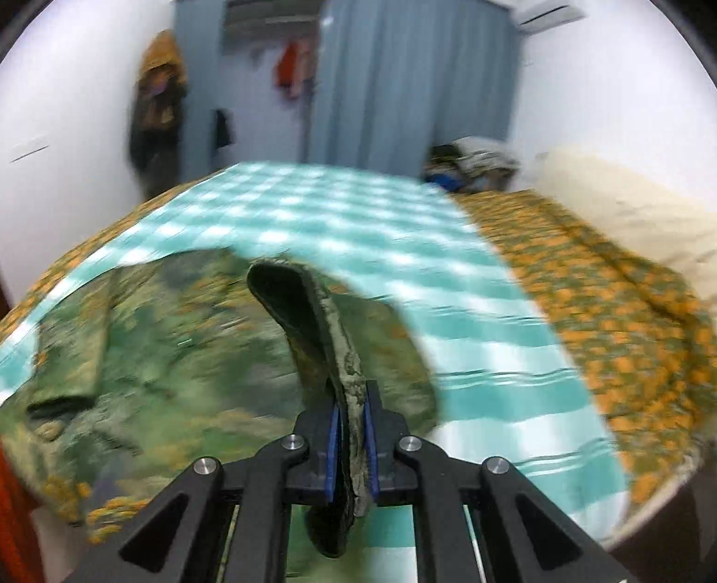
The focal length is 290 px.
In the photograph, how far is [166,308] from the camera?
41.1cm

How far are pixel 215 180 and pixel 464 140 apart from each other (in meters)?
2.049

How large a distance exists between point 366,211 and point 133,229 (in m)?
0.838

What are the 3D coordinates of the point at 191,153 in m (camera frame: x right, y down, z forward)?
(-1.585, -1.363, 2.176)

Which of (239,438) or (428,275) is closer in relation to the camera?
(239,438)

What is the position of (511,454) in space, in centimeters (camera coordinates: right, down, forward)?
(20.6, 21.1, 29.4)

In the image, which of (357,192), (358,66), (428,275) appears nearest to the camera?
(428,275)

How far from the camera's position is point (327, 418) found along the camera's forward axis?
0.089 metres

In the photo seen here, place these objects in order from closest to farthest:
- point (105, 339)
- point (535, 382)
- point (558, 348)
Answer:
point (105, 339) < point (535, 382) < point (558, 348)

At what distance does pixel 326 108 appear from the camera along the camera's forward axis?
6.813 ft

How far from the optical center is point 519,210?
118.3cm

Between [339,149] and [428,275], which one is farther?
[339,149]

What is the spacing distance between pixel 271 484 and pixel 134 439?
28.7 centimetres

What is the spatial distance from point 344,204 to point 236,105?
137.73 inches

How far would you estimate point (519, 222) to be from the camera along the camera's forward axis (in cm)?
104.7

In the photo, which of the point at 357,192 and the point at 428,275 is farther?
the point at 357,192

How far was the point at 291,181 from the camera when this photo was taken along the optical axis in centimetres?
129.5

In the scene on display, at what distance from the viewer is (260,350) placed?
0.372 metres

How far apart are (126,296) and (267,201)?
0.682 m

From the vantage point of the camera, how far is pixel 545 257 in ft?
2.633

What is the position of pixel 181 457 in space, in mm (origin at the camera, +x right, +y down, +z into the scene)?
(-178, 164, 209)

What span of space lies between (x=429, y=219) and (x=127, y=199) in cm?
258.8

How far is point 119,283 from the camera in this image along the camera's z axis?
1.390ft
